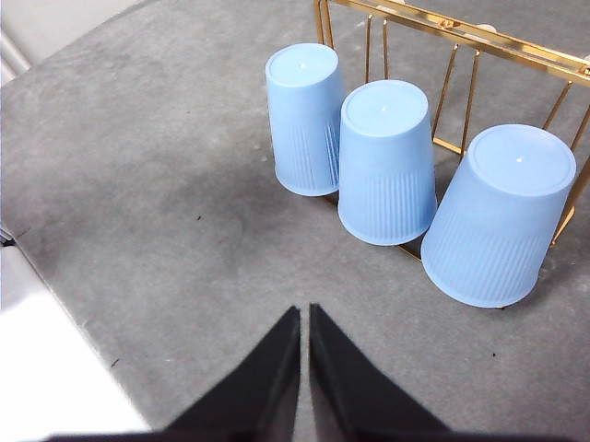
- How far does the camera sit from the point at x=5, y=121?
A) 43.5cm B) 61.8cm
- B
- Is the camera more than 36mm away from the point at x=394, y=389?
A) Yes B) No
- A
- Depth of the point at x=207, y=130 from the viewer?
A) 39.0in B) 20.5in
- B
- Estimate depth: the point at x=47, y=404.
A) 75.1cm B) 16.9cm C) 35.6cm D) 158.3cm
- C
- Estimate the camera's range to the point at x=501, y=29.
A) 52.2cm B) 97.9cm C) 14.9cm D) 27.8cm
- A
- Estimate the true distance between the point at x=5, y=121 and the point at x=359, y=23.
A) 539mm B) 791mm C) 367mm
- A
